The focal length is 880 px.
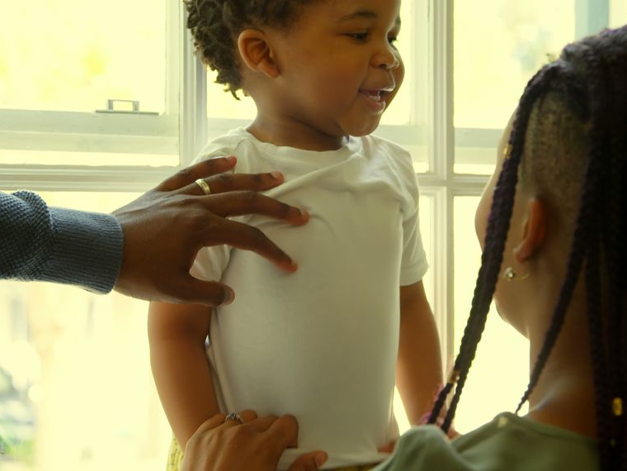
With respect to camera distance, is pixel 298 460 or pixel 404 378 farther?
pixel 404 378

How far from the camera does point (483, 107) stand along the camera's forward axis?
60.8 inches

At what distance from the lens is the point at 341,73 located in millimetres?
1149

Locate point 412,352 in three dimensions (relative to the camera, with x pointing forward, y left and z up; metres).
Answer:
(1.31, -0.15, -0.17)

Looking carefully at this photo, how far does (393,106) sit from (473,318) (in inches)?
28.6

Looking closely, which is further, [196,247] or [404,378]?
[404,378]

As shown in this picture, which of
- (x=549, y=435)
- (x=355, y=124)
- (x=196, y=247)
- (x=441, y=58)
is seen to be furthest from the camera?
(x=441, y=58)

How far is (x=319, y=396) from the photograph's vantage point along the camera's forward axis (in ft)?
3.72

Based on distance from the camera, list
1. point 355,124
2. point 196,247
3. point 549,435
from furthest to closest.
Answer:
point 355,124 > point 196,247 > point 549,435

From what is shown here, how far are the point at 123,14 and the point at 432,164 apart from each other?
0.54 metres

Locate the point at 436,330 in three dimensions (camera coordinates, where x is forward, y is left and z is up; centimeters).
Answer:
(132, -18, -14)

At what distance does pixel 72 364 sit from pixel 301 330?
414mm

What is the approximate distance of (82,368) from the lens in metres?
1.35

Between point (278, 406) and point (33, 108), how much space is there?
574 mm

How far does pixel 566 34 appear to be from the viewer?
5.27 ft

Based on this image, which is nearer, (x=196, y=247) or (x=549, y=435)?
(x=549, y=435)

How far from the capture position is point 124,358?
1.37 metres

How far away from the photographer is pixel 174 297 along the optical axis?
1.00 metres

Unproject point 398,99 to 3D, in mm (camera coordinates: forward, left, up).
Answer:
(1502, -146, 232)

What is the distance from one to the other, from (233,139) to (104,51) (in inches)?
11.5

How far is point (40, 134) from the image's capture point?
1.32m

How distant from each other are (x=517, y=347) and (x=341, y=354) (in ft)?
1.87

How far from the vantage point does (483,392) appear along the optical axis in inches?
62.5
